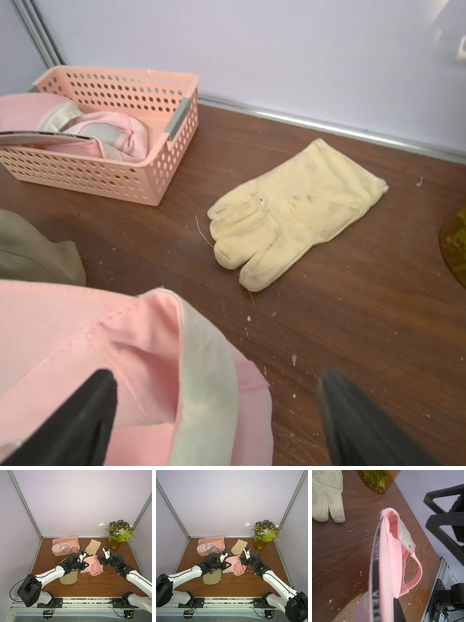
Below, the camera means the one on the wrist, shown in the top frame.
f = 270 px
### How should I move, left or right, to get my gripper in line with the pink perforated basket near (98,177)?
Pretty sure it's left.

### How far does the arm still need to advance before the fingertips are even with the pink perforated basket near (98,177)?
12.0 inches ahead.

